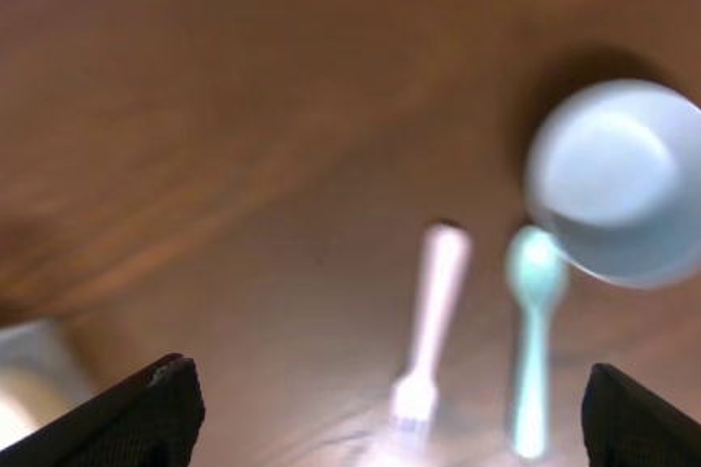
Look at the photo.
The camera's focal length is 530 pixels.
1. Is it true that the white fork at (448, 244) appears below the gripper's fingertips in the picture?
No.
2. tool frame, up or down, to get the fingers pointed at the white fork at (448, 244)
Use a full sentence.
For pointing at the white fork at (448, 244), the required vertical shift in the end effector's frame is down.
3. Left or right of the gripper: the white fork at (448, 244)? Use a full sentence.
The lateral correction needed for the white fork is to the right.
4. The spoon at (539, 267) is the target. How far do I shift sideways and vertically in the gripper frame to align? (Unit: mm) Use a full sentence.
The in-plane displacement from the gripper axis to the spoon at (539, 267) amounts to 104 mm right and 115 mm down.
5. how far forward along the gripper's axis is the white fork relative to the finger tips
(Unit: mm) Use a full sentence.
The forward distance from the fingertips along the gripper's pointing direction to the white fork is 250 mm.
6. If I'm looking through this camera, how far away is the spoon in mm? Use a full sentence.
The spoon lies at roughly 361 mm from the camera.
